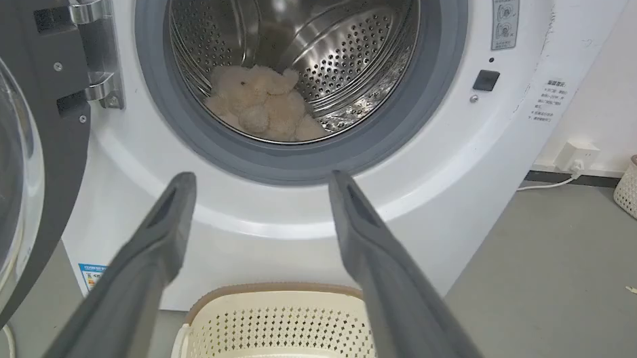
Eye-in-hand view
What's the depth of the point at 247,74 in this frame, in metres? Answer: 0.596 metres
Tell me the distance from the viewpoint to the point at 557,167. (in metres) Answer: 1.173 metres
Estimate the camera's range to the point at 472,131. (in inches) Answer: 16.7 inches
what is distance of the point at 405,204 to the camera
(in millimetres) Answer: 467 millimetres
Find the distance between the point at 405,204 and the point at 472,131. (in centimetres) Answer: 12.3 centimetres
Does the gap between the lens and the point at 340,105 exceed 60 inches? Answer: Nope
